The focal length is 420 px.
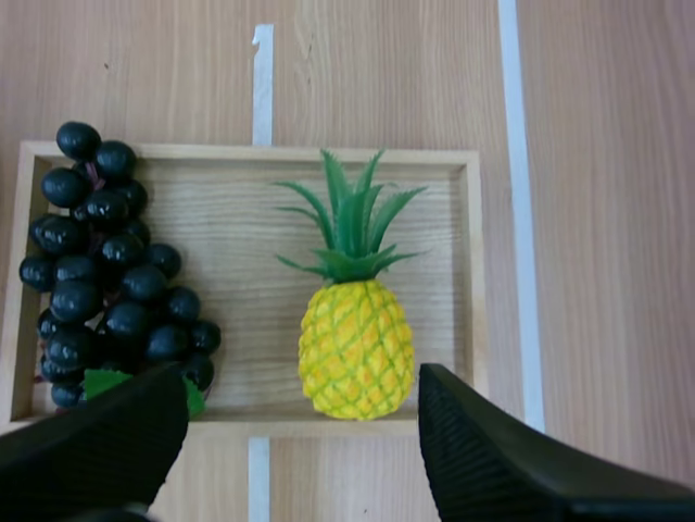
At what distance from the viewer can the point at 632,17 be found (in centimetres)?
28.4

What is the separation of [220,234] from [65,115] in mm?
128

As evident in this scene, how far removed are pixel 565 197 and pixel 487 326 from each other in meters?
0.098

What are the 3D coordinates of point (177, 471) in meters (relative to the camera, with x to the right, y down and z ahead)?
(-0.100, 0.119, 0.241)

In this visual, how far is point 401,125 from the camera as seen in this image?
0.270 m

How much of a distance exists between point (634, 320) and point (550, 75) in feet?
0.551

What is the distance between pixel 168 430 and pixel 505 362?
20.7cm

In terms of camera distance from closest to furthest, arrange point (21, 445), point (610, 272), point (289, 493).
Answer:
point (21, 445) < point (289, 493) < point (610, 272)

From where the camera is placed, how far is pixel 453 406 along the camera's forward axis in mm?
89

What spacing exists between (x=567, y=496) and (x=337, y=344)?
0.140 m

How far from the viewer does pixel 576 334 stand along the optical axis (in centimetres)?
26.0

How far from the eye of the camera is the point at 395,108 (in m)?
0.271

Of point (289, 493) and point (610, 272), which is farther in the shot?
point (610, 272)

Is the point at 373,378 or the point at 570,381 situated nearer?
the point at 373,378

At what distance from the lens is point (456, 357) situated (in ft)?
0.812

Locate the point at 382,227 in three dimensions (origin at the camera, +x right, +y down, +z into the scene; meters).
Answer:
(0.016, -0.019, 0.209)

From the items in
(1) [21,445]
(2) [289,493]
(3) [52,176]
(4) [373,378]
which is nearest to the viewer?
(1) [21,445]

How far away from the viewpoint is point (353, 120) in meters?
0.269

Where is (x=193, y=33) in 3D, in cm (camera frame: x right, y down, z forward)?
(-10.2, -15.1, 27.1)

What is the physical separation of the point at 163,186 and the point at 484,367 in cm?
21.4

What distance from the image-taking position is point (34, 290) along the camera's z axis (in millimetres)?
232

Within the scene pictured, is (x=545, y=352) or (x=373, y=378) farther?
(x=545, y=352)

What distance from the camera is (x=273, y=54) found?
27.1cm
